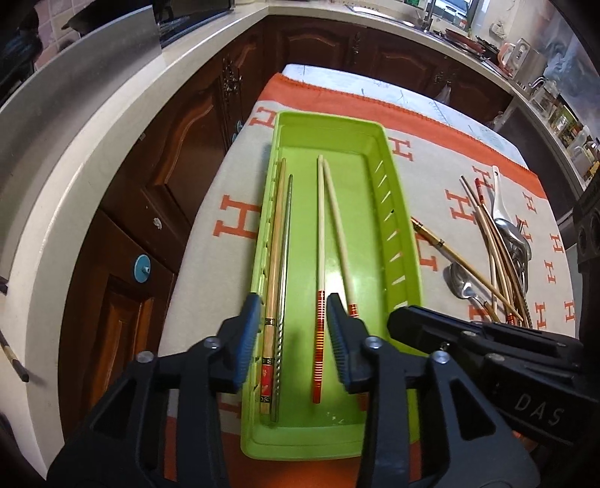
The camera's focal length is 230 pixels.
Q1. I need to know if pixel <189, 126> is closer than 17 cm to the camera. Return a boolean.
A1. False

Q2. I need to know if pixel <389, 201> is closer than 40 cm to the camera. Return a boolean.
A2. True

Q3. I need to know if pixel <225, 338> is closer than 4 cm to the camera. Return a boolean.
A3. False

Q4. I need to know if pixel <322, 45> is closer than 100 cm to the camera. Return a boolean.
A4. True

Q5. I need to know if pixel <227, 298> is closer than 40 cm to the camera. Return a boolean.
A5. True

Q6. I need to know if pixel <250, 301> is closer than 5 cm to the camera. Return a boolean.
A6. False

